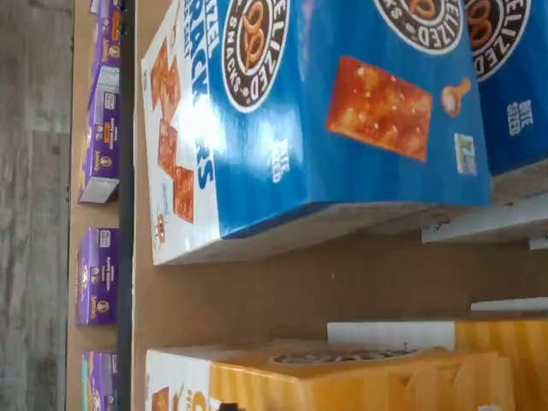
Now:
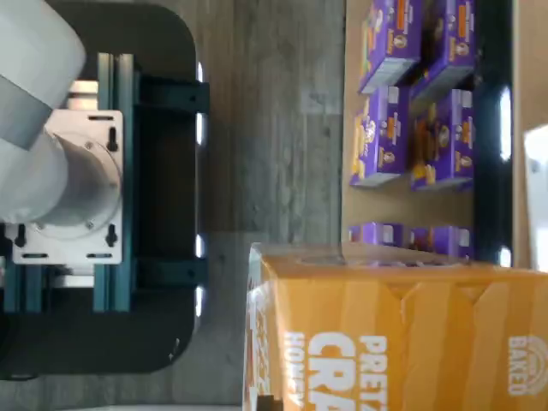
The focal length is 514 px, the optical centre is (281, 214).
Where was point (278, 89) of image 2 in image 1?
out of view
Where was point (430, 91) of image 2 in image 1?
hidden
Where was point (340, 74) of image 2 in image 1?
[71, 93]
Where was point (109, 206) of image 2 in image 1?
out of view
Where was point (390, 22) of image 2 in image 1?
[105, 32]
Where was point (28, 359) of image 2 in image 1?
out of view
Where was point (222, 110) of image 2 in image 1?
out of view
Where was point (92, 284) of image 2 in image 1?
out of view
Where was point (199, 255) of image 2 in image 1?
out of view
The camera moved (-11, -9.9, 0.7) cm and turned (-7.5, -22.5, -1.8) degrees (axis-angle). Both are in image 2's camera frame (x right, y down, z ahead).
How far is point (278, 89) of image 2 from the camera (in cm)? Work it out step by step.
Same point in image 1: out of view, so can't triangulate
Depth by eye ≈ 107.0 cm
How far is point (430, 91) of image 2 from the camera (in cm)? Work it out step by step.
Same point in image 1: hidden, so can't triangulate
Depth by eye ≈ 95.1 cm
